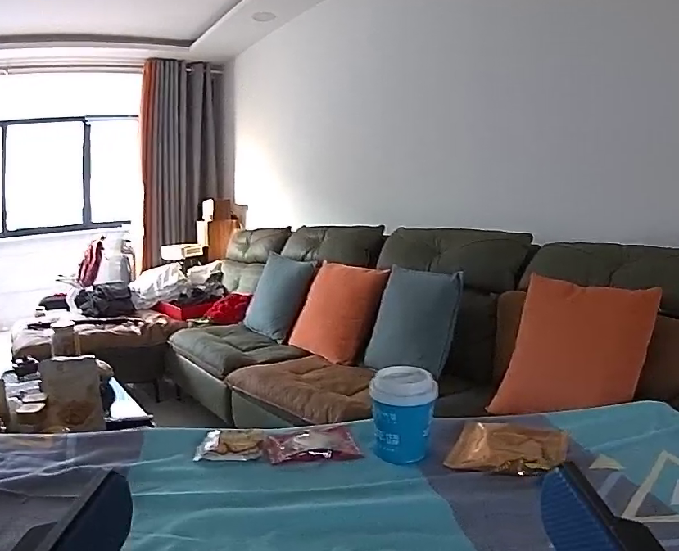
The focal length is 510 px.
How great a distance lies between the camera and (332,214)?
2.850 meters

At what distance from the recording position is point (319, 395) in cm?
146.7

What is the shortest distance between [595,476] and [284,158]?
310.3cm

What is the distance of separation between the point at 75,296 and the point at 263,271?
1.788m

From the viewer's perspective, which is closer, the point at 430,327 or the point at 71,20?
the point at 430,327

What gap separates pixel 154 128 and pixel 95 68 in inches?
30.91

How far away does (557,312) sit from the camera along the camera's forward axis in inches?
50.23

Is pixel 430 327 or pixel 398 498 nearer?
pixel 398 498

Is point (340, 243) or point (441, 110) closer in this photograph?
point (441, 110)

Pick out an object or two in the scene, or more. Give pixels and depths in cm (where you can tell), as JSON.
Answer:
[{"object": "cluttered coffee table", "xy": [43, 399], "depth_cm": 103.5}, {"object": "dark red wrapper", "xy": [314, 444], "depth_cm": 45.2}, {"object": "golden snack bag", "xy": [509, 448], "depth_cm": 41.3}, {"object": "green sofa", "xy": [480, 329], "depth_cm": 160.5}, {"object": "clear cracker wrapper", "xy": [229, 444]}, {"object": "white lid", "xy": [403, 384], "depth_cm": 41.9}]

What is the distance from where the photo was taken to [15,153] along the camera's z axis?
4.339m

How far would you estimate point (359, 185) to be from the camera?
264.8 cm

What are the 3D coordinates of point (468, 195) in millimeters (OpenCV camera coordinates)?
(534, -342, 2045)

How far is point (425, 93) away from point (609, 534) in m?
2.366

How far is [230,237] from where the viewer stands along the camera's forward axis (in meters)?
3.441

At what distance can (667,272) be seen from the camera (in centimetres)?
122.1

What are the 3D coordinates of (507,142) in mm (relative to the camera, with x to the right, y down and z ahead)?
(660, -540, 1876)

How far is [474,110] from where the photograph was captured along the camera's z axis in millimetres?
2000
